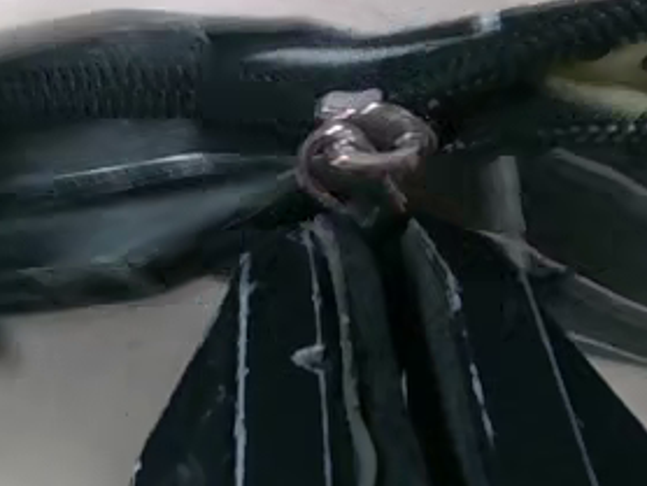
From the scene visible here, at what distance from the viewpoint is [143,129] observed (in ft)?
0.333

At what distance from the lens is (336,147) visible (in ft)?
0.305

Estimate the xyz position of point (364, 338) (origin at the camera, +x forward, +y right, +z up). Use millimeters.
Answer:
(73, 3, -7)

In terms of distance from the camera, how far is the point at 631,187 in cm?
9.6

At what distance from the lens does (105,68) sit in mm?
99

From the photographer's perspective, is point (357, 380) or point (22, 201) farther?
point (22, 201)

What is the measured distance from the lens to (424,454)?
6.8cm

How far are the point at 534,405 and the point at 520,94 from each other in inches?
1.53

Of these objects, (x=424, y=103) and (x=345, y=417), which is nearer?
(x=345, y=417)

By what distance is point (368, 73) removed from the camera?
95 mm

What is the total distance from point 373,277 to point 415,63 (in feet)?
0.082

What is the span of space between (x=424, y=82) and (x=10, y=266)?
0.168 ft

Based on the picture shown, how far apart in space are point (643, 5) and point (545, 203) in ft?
0.075

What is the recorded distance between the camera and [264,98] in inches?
3.87

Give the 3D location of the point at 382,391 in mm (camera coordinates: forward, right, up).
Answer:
(69, 4, -11)

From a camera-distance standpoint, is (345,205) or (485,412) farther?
(345,205)

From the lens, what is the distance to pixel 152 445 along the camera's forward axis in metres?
0.067

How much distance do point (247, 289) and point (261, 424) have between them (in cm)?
1.6

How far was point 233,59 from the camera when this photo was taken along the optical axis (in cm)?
9.8

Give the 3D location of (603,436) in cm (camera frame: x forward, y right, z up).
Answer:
(6.6, 1.9, -1.3)
